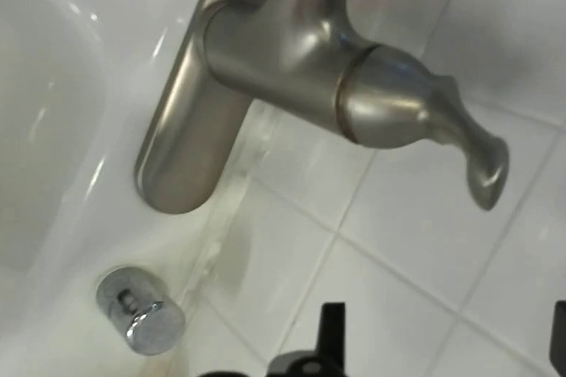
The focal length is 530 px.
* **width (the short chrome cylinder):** 4.2 centimeters
